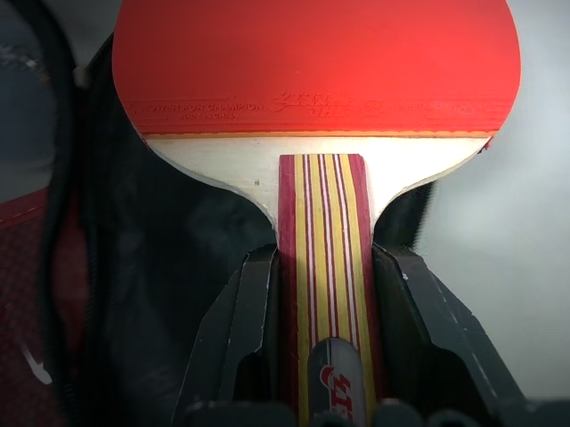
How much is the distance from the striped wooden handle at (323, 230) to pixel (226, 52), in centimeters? ~7.0 cm
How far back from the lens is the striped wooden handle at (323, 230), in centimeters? ~8.8 cm
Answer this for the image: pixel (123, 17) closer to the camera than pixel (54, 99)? yes
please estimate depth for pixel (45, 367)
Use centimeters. ~14.0 cm
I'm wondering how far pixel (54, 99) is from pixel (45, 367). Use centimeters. ~12.2 cm
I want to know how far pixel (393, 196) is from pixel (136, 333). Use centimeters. ~11.9 cm
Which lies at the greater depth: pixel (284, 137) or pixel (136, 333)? pixel (136, 333)
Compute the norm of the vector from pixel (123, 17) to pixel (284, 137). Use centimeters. ~7.0 cm
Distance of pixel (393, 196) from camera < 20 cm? yes
